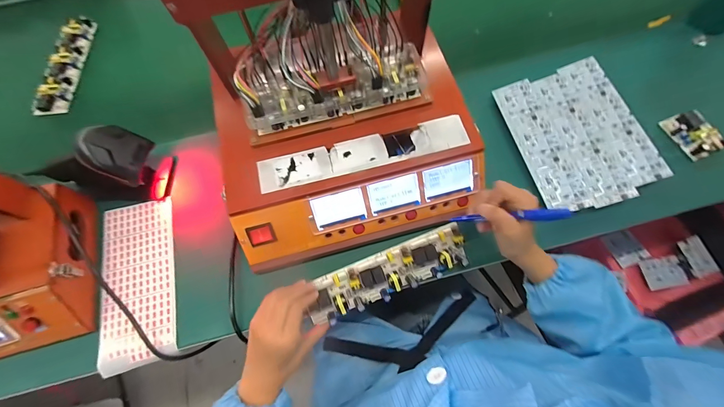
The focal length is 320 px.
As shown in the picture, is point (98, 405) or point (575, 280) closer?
point (575, 280)

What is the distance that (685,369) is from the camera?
22.4 cm

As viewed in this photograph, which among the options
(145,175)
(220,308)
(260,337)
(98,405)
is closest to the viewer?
(260,337)

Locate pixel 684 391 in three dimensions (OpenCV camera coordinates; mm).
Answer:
(213, 124, 213)

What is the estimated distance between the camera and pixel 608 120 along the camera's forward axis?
52.8 centimetres

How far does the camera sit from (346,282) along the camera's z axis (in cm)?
44.1

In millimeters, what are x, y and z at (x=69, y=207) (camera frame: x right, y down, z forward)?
(-433, 6, 477)

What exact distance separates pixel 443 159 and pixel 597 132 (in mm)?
284

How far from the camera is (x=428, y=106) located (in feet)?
1.542

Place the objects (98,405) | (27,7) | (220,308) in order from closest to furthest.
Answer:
1. (220,308)
2. (27,7)
3. (98,405)

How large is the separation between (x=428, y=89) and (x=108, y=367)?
23.56 inches

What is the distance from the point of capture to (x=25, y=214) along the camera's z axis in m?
0.433

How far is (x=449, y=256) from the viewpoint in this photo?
0.449 m

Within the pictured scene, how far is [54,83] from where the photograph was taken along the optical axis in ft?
2.052

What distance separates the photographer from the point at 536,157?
51.2 cm

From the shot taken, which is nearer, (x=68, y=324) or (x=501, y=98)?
(x=68, y=324)

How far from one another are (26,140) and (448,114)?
940 millimetres

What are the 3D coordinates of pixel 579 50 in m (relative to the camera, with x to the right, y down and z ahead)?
(0.581, -0.411, 0.862)

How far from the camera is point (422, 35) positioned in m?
0.470

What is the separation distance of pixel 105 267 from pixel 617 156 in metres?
0.807

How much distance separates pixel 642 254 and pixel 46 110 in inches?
49.64

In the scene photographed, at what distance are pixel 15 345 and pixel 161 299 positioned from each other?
0.181 m

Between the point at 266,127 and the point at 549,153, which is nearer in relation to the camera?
the point at 266,127
